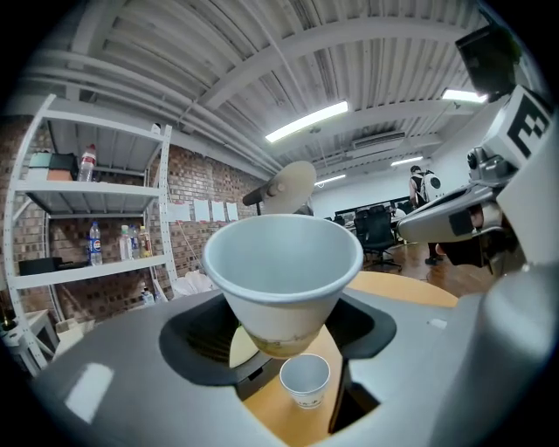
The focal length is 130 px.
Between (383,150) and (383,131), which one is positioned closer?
(383,131)

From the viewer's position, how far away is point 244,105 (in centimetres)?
153.2

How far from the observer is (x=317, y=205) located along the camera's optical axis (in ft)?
16.188

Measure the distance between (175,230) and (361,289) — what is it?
162.9 cm

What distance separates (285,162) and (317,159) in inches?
37.73

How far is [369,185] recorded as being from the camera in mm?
3953

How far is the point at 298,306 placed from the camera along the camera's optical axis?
6.1 cm

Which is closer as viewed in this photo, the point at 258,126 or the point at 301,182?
the point at 301,182

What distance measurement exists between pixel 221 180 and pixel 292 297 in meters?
2.192

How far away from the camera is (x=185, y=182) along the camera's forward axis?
1377mm

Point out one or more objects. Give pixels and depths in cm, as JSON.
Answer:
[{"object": "white paper cup", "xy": [284, 280], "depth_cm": 11.3}]

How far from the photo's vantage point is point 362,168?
388.2cm

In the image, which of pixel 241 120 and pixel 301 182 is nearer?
pixel 301 182

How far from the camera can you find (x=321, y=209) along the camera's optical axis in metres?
4.864

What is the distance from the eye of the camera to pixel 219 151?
1966 mm

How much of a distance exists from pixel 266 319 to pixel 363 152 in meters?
3.917

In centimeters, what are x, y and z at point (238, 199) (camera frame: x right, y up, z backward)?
(-70.1, 41.3, -220.4)

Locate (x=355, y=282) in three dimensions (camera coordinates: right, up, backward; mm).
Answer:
(357, -274, -528)
